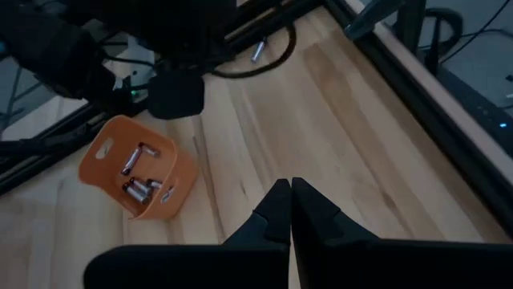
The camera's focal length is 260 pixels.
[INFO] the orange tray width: 10.5 centimeters
